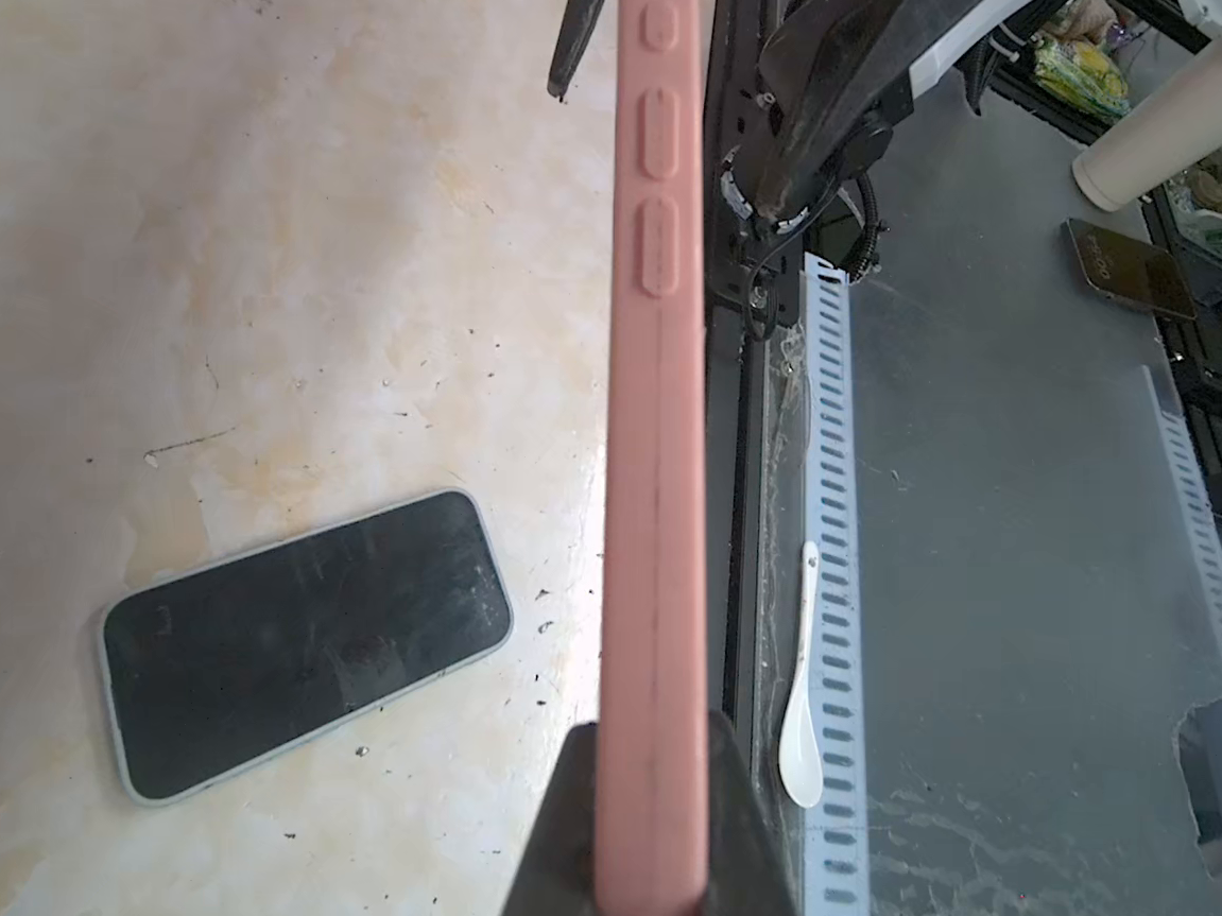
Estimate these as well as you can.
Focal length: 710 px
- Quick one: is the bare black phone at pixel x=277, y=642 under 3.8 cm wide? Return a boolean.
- false
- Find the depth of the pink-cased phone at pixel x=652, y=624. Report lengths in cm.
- 7 cm
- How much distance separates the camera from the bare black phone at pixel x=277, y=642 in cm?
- 29 cm
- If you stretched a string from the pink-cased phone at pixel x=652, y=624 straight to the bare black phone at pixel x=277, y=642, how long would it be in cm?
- 27 cm
